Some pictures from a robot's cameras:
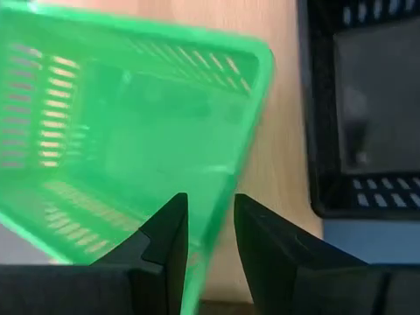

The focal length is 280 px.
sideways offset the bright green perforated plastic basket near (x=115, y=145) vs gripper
Compared with the fingertips, the bright green perforated plastic basket near (x=115, y=145) sits off to the side by 0.062 m left.
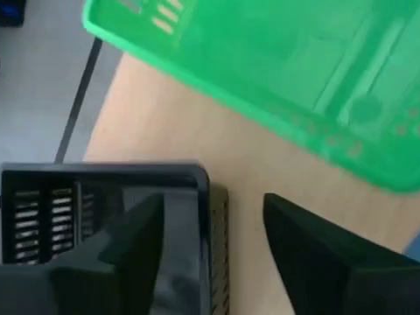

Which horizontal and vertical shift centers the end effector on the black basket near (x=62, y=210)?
The planar move that aligns the end effector with the black basket near (x=62, y=210) is 0.125 m left and 0.076 m down.
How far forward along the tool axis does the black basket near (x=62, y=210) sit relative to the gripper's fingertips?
Along the gripper's pointing direction, the black basket near (x=62, y=210) lies ahead of the fingertips by 0.131 m.
